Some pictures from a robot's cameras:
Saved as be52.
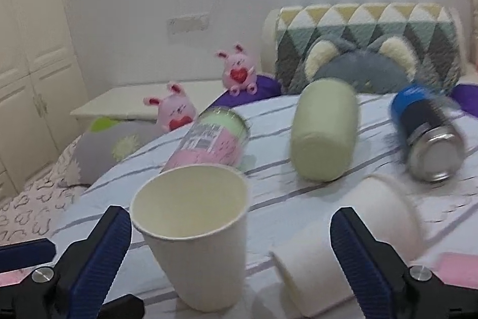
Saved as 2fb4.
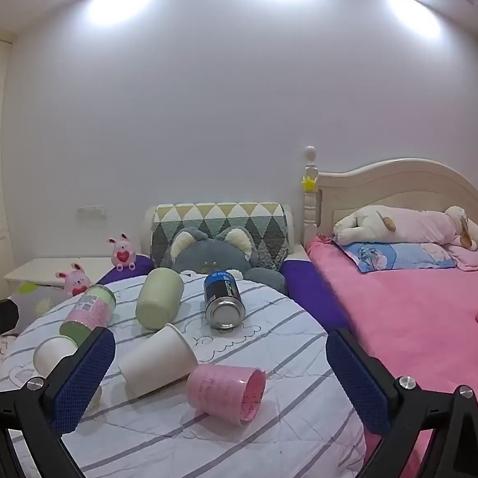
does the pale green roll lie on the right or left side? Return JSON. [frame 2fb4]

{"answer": "left"}

